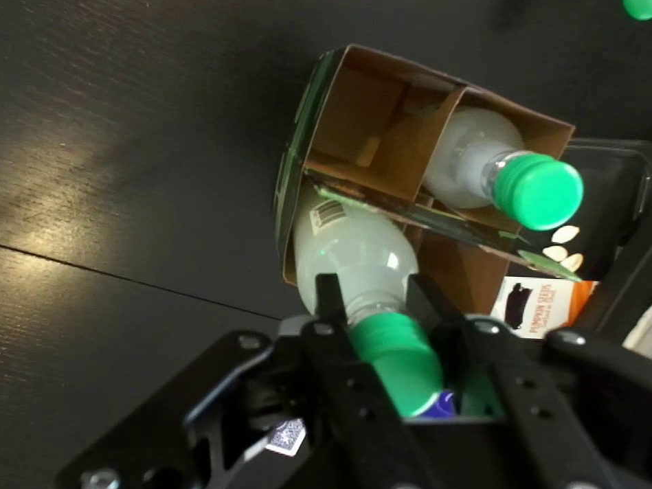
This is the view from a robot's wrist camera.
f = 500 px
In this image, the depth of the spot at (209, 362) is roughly 11.0 centimetres.
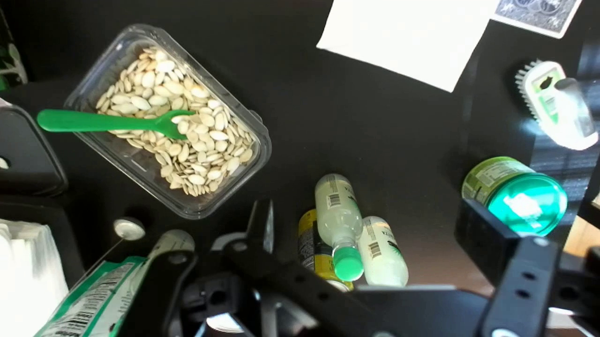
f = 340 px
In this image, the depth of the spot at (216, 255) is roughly 11.7 centimetres.
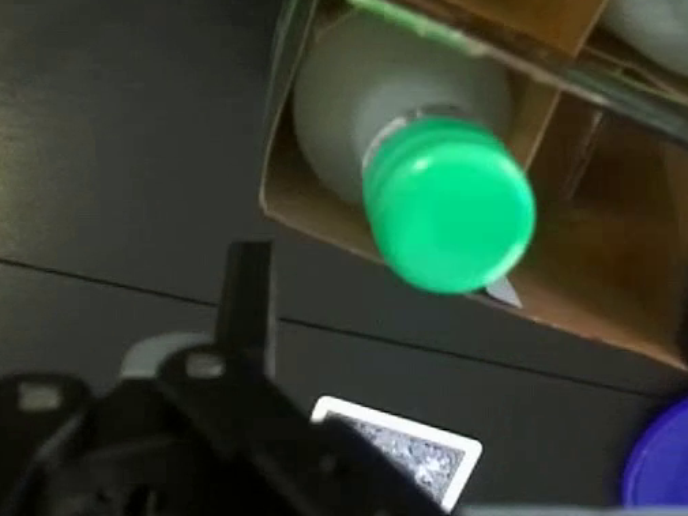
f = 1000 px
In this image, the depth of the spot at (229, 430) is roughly 10.5 centimetres.
